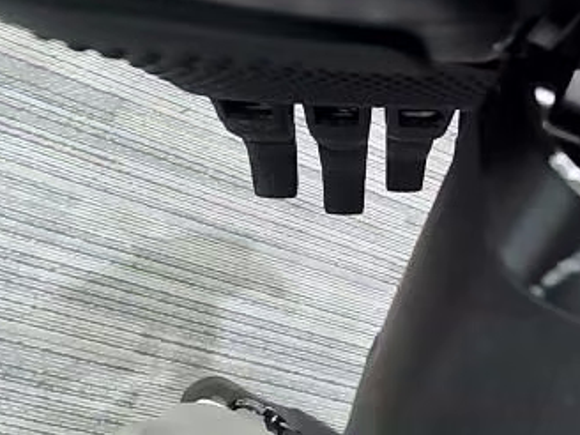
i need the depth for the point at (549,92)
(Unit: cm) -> The camera is 5.7 cm from the point at (549,92).
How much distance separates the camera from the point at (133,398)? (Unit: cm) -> It's 55.8 cm away.
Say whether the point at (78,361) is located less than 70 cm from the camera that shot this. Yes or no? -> yes
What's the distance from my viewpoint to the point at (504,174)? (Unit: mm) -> Its depth is about 59 mm.
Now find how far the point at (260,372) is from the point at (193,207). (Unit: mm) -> Close to 182 mm.
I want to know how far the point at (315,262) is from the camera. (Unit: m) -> 0.601 m, roughly.
